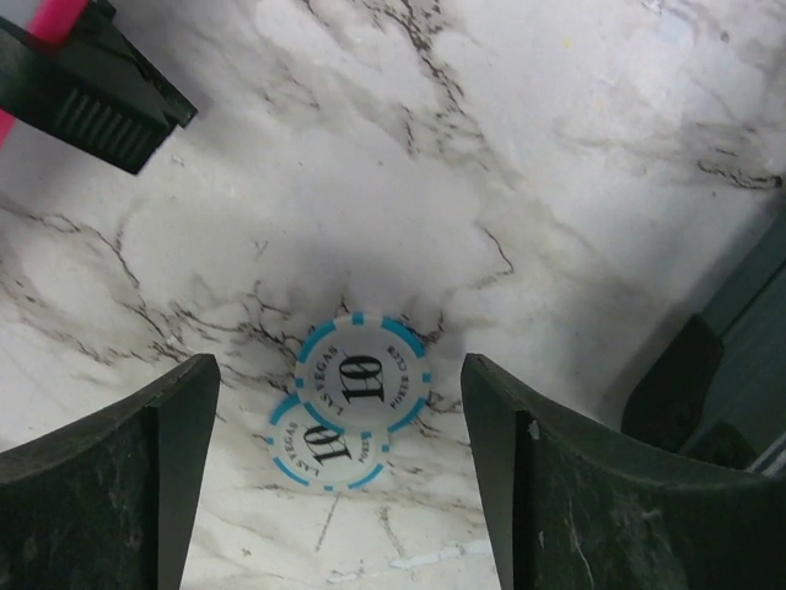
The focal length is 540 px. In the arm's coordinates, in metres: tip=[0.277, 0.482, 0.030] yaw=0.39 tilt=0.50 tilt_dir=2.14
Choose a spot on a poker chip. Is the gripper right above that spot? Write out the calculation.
Poker chip: at (362, 365)
Going straight down, the gripper lands at: (346, 348)
Error right in the picture ≈ 0.005 m
Error up in the picture ≈ -0.006 m
Picture right, in the arm's axes = (cos(yaw), sin(yaw)) = (cos(0.39), sin(0.39)) = (0.925, 0.380)
Picture up, in the arm's axes = (-sin(yaw), cos(yaw)) = (-0.380, 0.925)
Move = error right × picture right + error up × picture up = 0.005 × (0.925, 0.380) + (-0.006) × (-0.380, 0.925) = (0.007, -0.004) m
New position = tip + move = (0.277, 0.482) + (0.007, -0.004) = (0.284, 0.478) m
Distance to move = √(0.007² + (-0.004)²) = 0.008 m
Lined up (within 0.02 m)? 0.008 < 0.02, so yes
